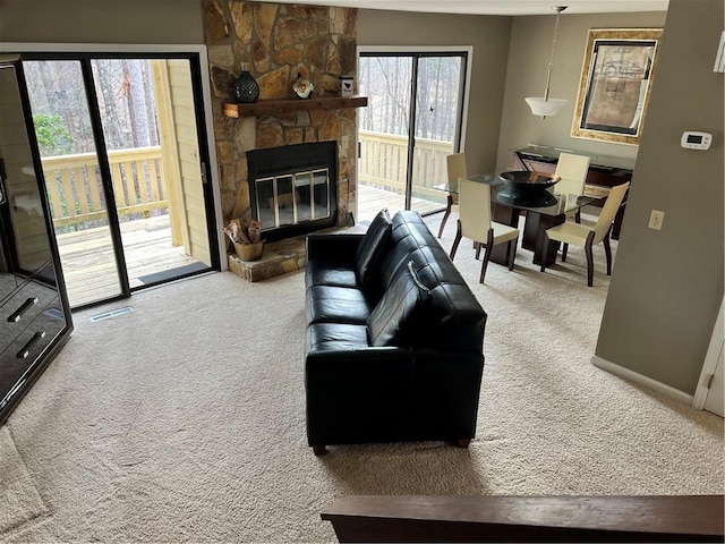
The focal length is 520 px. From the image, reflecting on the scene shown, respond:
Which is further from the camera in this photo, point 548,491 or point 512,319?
point 512,319

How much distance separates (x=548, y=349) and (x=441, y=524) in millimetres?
3374

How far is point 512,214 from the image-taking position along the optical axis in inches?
212

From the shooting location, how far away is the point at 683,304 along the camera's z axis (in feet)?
10.1

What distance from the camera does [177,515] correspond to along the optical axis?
2.41 metres

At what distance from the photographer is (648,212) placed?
3.09m

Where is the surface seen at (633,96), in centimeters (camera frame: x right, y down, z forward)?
(301, -194, 575)

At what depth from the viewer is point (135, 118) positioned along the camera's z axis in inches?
211

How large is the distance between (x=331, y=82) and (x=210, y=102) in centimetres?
133

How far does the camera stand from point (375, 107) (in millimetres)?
6465

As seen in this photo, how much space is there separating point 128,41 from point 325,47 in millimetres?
1875

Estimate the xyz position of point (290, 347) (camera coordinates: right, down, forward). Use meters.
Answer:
(-0.52, 0.55, 3.78)

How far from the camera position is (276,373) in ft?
11.4

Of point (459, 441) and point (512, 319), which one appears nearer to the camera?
point (459, 441)

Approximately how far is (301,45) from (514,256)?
2892mm

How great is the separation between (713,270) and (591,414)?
107 centimetres

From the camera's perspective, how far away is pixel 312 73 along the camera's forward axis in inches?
198

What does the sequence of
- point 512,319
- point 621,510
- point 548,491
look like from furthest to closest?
point 512,319 → point 548,491 → point 621,510

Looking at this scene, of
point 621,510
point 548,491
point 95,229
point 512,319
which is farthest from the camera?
point 95,229

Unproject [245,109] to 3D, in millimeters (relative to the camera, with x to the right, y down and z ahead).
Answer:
(-997, -1382, 4406)

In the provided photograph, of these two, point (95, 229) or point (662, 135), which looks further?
point (95, 229)

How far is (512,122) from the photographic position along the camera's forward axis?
6926 mm

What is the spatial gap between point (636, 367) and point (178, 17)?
13.8ft
